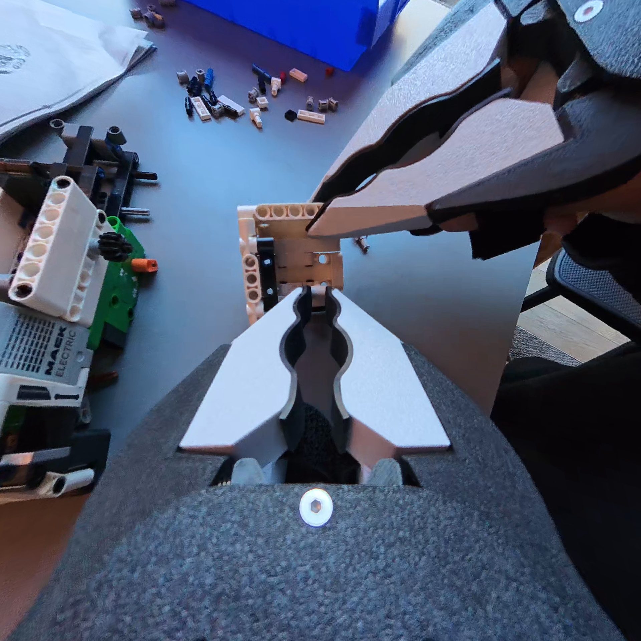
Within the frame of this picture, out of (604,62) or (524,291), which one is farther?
(524,291)

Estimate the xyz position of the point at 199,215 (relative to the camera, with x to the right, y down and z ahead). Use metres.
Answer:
(-0.084, -0.073, 0.187)

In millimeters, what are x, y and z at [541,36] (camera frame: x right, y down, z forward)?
(75, -96, 91)

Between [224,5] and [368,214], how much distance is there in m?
0.326

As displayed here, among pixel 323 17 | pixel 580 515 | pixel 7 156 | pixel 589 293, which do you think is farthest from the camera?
pixel 589 293

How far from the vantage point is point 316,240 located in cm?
14.7

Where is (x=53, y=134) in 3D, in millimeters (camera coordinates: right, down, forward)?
(-193, -135, 194)

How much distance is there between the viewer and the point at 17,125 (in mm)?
176

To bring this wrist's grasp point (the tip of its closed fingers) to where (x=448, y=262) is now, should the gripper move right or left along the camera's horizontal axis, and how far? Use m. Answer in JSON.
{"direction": "right", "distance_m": 0.096}

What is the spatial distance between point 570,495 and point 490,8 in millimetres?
220

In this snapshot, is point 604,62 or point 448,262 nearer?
point 604,62

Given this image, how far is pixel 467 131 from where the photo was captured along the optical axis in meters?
0.095

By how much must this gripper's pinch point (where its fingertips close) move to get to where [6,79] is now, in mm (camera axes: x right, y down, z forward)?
(-230, -162, 44)

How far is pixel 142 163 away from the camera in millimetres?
196

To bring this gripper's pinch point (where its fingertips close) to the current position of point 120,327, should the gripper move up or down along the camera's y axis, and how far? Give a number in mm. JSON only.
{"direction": "down", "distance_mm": 18}

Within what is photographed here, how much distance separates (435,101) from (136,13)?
33.7 centimetres

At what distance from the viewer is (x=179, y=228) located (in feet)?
0.595

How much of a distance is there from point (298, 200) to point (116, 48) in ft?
0.708

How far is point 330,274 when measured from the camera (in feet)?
0.504

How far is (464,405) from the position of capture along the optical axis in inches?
2.92

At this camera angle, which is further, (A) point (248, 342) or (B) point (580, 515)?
(B) point (580, 515)

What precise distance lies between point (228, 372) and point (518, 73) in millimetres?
155

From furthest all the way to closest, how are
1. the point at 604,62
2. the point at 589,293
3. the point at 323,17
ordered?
the point at 589,293 > the point at 323,17 > the point at 604,62

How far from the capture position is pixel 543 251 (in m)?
0.659

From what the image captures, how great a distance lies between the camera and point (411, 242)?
0.669 ft

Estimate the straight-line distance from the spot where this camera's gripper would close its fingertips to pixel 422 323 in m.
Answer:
0.075

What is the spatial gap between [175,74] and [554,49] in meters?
0.283
